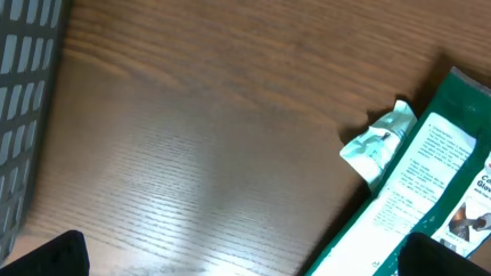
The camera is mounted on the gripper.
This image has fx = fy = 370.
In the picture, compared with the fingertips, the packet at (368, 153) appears higher.
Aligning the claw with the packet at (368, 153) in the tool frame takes 0.125m to the right and 0.114m down.
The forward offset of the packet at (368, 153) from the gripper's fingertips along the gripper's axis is 0.239m.
